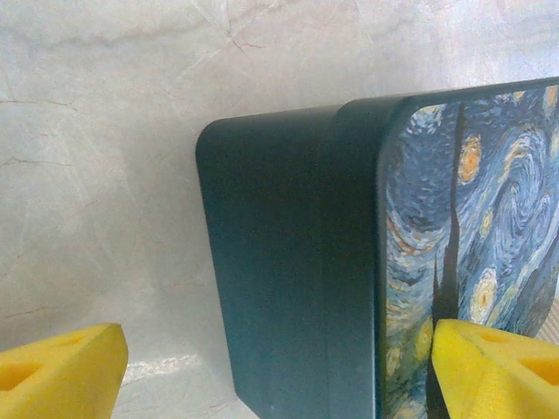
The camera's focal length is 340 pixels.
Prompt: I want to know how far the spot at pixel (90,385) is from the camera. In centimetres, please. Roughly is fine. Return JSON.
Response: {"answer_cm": 8}

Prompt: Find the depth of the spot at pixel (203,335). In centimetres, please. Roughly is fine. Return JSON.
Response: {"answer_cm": 13}

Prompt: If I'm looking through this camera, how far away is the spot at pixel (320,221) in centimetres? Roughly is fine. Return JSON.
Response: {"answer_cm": 8}

